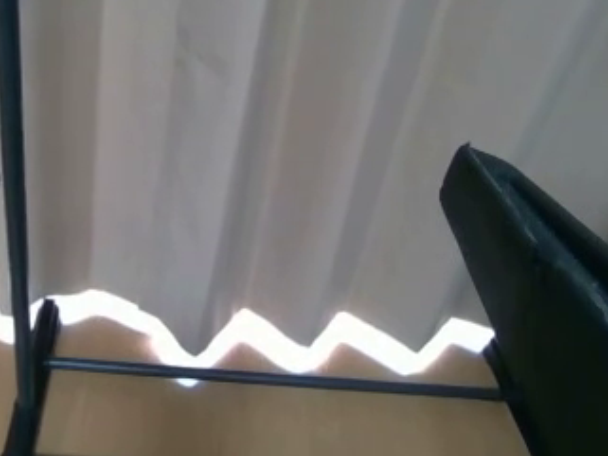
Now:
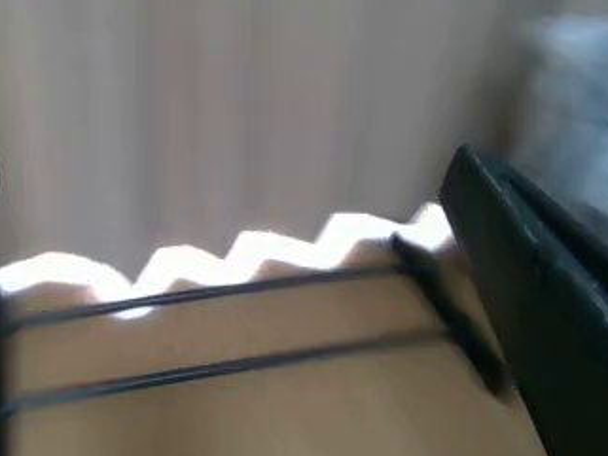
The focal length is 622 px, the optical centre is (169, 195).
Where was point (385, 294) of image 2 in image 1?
[478, 424]
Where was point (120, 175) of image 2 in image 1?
[207, 235]
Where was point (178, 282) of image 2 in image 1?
[252, 361]
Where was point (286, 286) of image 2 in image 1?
[372, 391]
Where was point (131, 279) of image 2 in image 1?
[193, 345]
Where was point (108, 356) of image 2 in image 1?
[150, 430]
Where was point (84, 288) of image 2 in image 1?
[140, 336]
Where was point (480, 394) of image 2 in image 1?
out of view
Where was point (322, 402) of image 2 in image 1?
out of view
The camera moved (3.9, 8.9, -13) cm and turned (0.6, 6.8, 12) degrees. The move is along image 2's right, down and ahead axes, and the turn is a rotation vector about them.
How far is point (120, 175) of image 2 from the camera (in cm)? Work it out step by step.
Match in image 1: (207, 235)
Lens distortion: small
With the camera's turn undone = (207, 235) rotated by (-0.6, -6.8, -12) degrees = (142, 240)
Parallax in y = 240 - 175 = 65 px
Pixels from centre = 240 - 195 = 45 px
Depth = (focal length * move down - pixels from centre * move ahead) / parallax = (622 * 8.9 - 45 * (-13)) / 65 = (5535.8 - (-585)) / 65 = 6120.8 / 65 = 94.2 cm
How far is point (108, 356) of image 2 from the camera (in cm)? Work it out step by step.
Match in image 1: (150, 430)
Lens distortion: small
With the camera's turn undone = (150, 430) rotated by (-0.6, -6.8, -12) degrees = (127, 445)
Parallax in y = 445 - 356 = 89 px
Pixels from centre = 445 - 195 = 250 px
Depth = (focal length * move down - pixels from centre * move ahead) / parallax = (622 * 8.9 - 250 * (-13)) / 89 = (5535.8 - (-3250)) / 89 = 8785.8 / 89 = 98.7 cm
